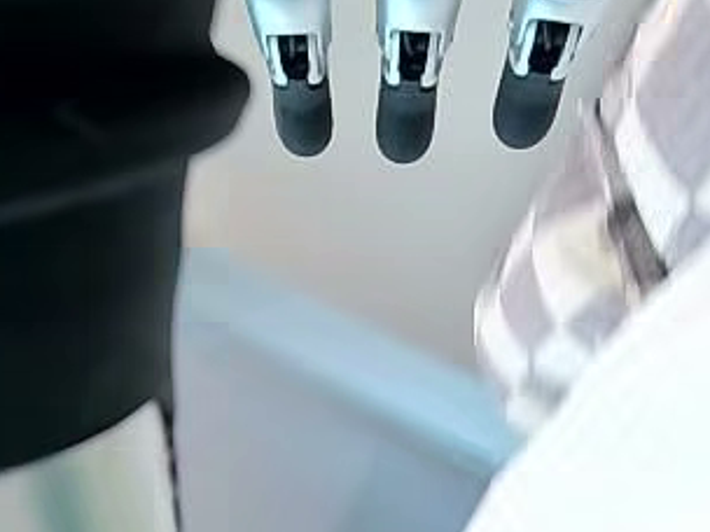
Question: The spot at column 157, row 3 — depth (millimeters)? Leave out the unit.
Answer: 55

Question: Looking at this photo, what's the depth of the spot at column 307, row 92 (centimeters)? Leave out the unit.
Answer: 16.6

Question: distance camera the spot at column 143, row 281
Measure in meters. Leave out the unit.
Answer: 0.063

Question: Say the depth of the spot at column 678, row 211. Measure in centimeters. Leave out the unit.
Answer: 68.5

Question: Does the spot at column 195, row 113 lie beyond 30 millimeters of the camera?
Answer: yes

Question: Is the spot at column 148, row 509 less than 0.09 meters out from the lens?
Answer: yes

